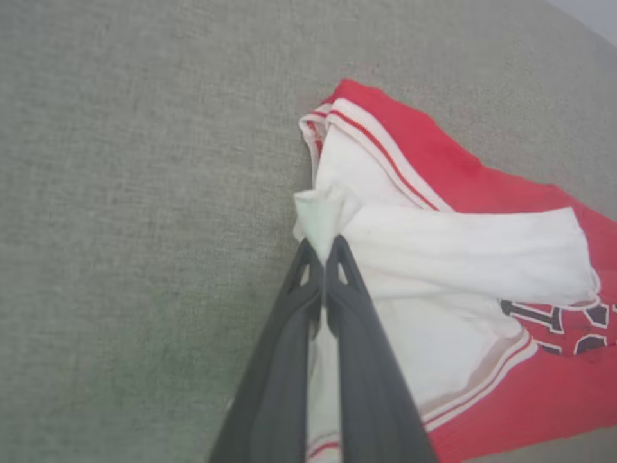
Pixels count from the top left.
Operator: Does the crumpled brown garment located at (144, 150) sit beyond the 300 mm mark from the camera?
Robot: This photo doesn't show any crumpled brown garment.
Operator: Please report the distance between the lens and the garment located at (472, 256). (Unit: millimetres)
Robot: Approximately 173 mm
Operator: what is distance of the surface at (47, 274) to the camera
(Unit: millimetres)
Robot: Approximately 126 mm
Operator: Please tell me the depth of the surface at (485, 96) as seen from the camera. (Unit: millimetres)
Robot: Approximately 221 mm
